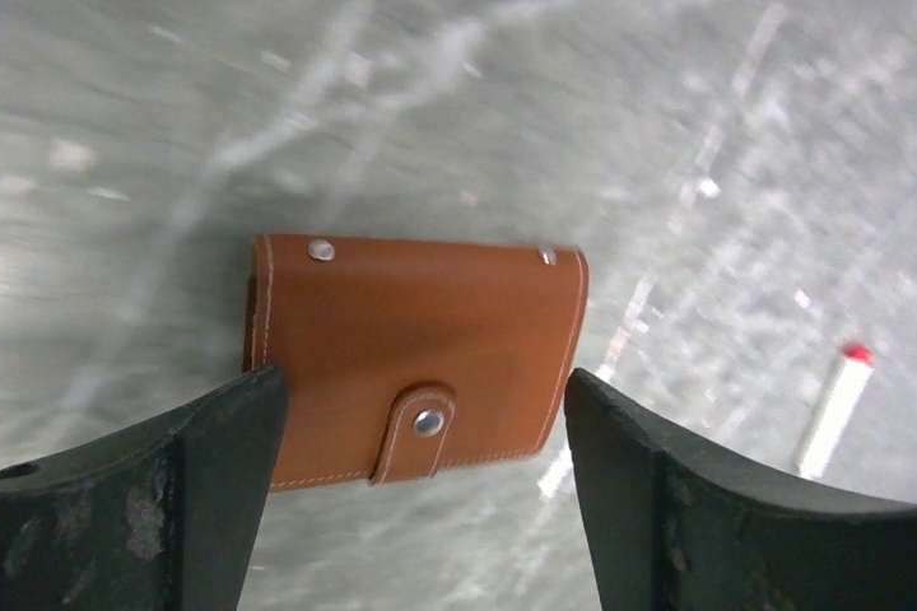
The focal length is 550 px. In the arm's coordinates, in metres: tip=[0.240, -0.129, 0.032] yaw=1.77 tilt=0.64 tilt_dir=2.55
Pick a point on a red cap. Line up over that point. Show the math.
Red cap: at (857, 353)
Where the gripper would land: (402, 349)
Offset right in the image: about 0.292 m
Offset up in the image: about -0.081 m
Image right, in the arm's axes = (cos(yaw), sin(yaw)) = (cos(1.77), sin(1.77)) = (-0.198, 0.980)
Image up, in the arm's axes = (-sin(yaw), cos(yaw)) = (-0.980, -0.198)
Move = offset right * image right + offset up * image up = 0.292 * (-0.198, 0.980) + (-0.081) * (-0.980, -0.198) = (0.022, 0.302) m
Target = tip + move = (0.240, -0.129) + (0.022, 0.302) = (0.262, 0.173) m
Distance to move = sqrt(0.022^2 + 0.302^2) = 0.303 m
Lined up before moving (within 0.02 m)? 0.303 >= 0.02, so no
